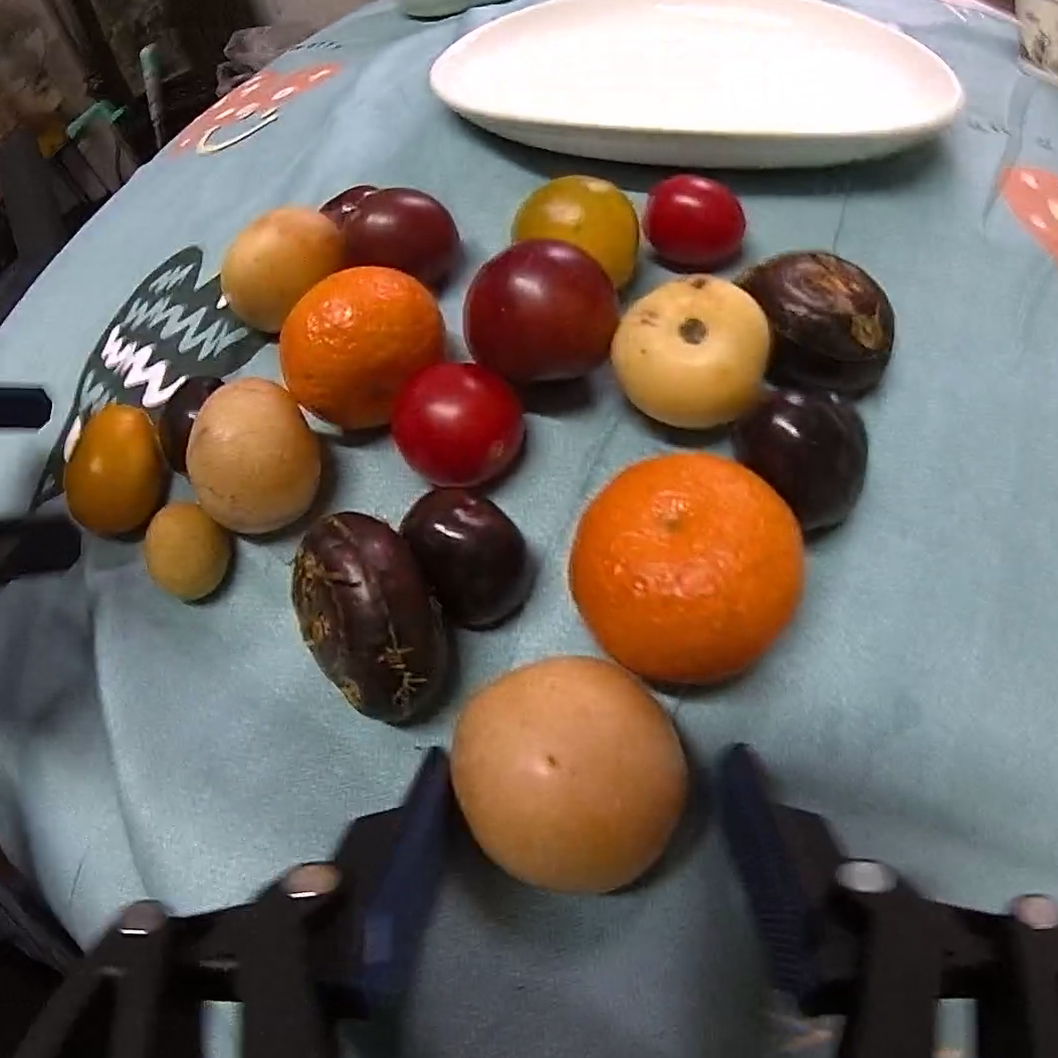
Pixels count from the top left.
In pixel coordinates where y counts downward from the top row, which of the tan fruit at pixel (x=568, y=766) or the small orange fruit at pixel (x=685, y=553) has the larger y value?
Answer: the tan fruit
If the photo is trimmed a little at a time from the bottom, which of the small orange fruit at pixel (x=685, y=553) or the tan fruit at pixel (x=568, y=766) gets cut off first?
Answer: the tan fruit
